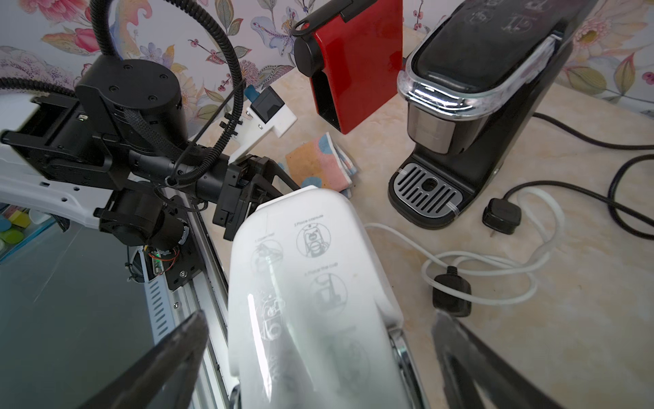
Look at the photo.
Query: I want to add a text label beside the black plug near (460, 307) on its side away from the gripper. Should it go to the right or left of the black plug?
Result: Right.
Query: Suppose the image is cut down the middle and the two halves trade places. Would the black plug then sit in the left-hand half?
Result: Yes.
